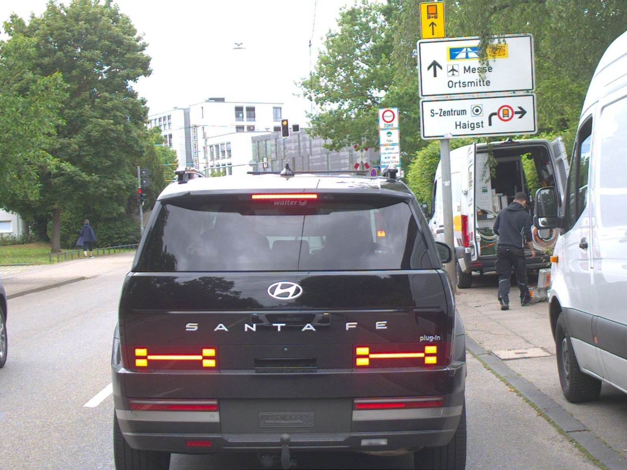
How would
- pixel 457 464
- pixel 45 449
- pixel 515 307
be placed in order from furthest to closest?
pixel 515 307
pixel 45 449
pixel 457 464

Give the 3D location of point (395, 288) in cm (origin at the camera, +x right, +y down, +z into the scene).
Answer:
(40, 26, 648)

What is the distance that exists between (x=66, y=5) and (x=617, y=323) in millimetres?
54770

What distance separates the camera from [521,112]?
23.1 meters

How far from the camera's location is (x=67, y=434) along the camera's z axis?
363 inches

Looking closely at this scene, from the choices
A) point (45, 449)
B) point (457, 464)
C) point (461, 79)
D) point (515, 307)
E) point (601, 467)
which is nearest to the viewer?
point (457, 464)

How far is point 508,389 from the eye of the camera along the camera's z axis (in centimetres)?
1158

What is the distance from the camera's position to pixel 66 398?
436 inches

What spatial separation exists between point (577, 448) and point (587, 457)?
33 cm

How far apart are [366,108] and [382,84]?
1896mm

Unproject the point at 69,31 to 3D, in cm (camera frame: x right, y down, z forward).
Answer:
(-1070, -887, 5910)

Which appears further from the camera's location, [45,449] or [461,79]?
[461,79]

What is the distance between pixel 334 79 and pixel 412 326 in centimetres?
5937

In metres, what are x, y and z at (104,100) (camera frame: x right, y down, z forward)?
(-9.47, -6.04, 60.93)

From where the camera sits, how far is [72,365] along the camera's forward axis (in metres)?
13.7

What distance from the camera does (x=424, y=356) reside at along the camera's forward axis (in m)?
6.46

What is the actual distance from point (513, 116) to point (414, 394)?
17192mm

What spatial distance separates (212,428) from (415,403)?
982mm

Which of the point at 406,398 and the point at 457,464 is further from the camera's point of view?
the point at 457,464

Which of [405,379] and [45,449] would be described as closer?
[405,379]

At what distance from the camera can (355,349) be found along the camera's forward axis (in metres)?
6.43

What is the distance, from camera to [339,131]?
211ft

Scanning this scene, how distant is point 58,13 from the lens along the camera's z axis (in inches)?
2383
